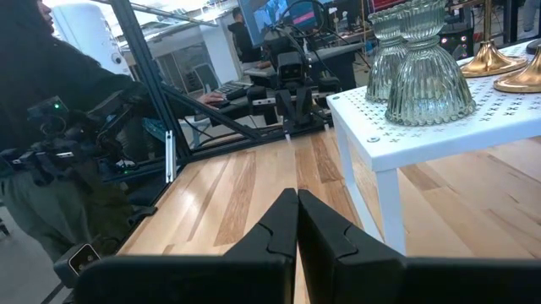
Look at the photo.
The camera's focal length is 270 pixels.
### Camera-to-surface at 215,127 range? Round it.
approximately 95 cm

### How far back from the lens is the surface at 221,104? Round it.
approximately 111 cm

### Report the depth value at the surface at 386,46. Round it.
approximately 29 cm

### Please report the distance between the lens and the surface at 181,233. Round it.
approximately 47 cm

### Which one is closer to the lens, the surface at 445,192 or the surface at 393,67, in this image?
the surface at 393,67

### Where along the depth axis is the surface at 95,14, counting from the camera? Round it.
approximately 365 cm

